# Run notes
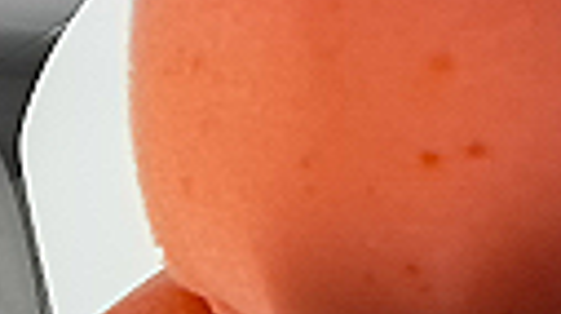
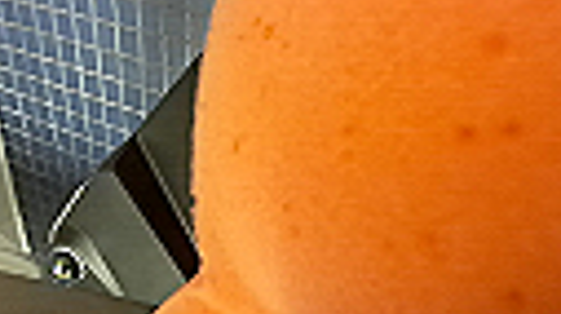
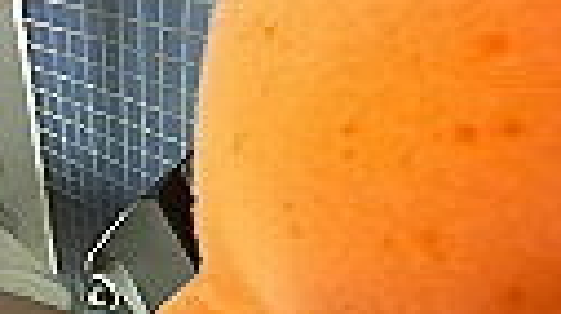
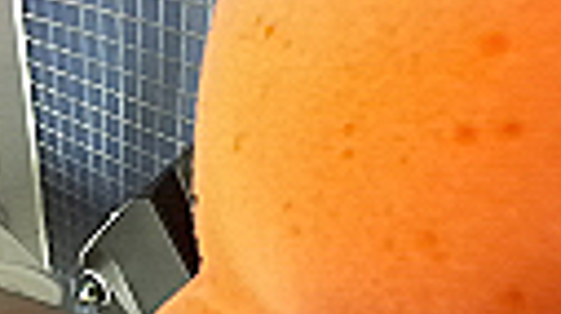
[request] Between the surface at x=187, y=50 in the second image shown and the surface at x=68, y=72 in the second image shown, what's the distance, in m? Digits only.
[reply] 0.316
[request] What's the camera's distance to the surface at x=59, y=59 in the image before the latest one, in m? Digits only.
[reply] 0.865
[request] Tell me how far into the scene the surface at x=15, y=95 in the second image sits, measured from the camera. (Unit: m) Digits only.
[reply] 0.905
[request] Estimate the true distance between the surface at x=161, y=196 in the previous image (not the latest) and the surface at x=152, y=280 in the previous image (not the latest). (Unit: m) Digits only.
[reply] 0.110
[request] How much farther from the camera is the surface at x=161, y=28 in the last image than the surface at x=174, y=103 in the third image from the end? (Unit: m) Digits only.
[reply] 0.287
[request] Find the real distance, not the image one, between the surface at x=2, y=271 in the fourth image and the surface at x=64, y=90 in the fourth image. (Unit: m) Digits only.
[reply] 0.405
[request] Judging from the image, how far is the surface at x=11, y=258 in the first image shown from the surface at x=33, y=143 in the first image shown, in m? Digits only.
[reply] 0.097
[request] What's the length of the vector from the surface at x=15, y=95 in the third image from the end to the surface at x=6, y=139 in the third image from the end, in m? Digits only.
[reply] 0.158
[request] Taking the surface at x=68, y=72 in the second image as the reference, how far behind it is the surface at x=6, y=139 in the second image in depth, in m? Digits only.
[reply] 0.199
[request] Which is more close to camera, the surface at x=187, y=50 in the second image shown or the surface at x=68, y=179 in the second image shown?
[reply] surface at x=187, y=50 in the second image shown
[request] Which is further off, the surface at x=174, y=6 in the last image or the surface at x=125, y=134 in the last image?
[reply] surface at x=125, y=134 in the last image
